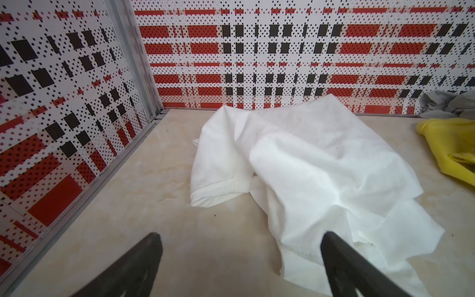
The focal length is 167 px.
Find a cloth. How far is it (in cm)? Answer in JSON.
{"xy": [308, 165], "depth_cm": 17.4}
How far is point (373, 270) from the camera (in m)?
0.065
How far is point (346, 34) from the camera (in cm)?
37.9
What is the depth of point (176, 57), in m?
0.430
